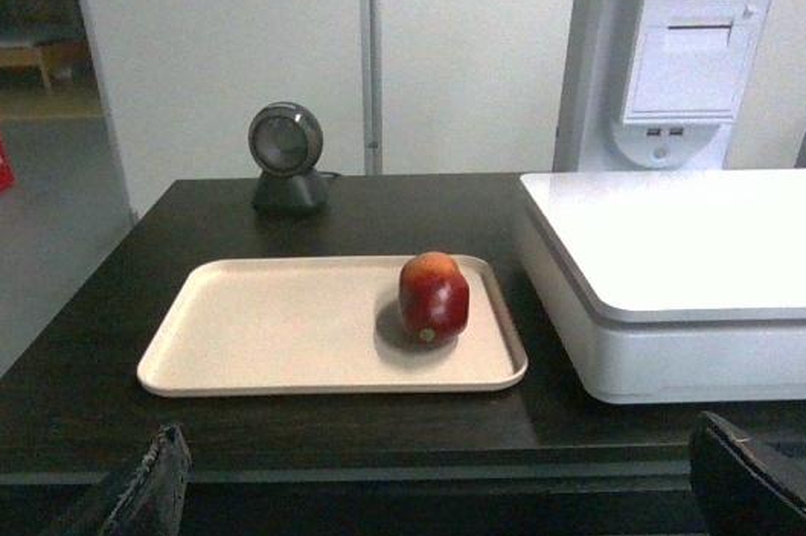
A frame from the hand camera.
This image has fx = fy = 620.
**Question:** The fruit near (431, 297) — how far ahead of the fingertips along the approach axis, in inches? Answer in a sentence.
**Answer:** The fingertips would come level with the fruit near (431, 297) after a forward move of 13.6 in.

